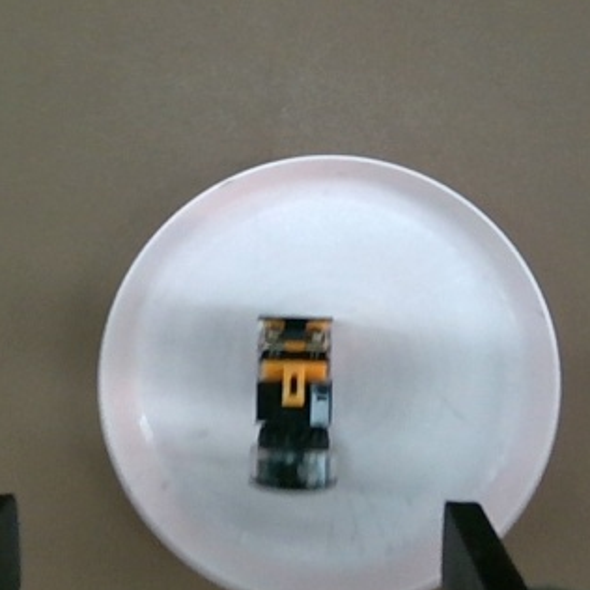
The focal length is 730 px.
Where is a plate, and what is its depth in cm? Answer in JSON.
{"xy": [430, 288], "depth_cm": 29.4}
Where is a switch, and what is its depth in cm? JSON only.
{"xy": [295, 404], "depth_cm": 27.7}
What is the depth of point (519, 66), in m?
0.30
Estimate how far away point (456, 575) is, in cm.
13.5
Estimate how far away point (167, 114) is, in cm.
30.6
